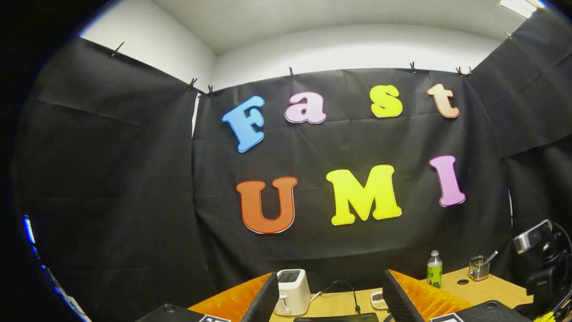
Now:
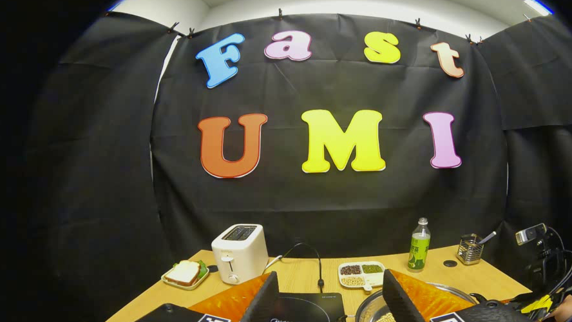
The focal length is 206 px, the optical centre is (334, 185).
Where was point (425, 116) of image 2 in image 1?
[430, 162]
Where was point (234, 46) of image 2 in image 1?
[256, 110]
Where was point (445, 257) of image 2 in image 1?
[458, 278]
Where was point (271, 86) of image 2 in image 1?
[296, 150]
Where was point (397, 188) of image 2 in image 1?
[413, 229]
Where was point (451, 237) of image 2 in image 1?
[463, 262]
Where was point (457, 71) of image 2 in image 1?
[452, 112]
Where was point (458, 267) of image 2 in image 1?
[470, 284]
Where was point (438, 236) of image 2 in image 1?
[451, 263]
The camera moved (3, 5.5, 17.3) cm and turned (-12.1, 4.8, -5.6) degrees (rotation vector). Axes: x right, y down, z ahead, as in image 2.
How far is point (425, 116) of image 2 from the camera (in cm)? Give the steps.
Match in image 1: (430, 162)
Lens distortion: too large to triangulate
Depth ≈ 82.5 cm
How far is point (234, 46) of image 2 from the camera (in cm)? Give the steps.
Match in image 1: (256, 110)
Lens distortion: too large to triangulate
Depth ≈ 72.1 cm
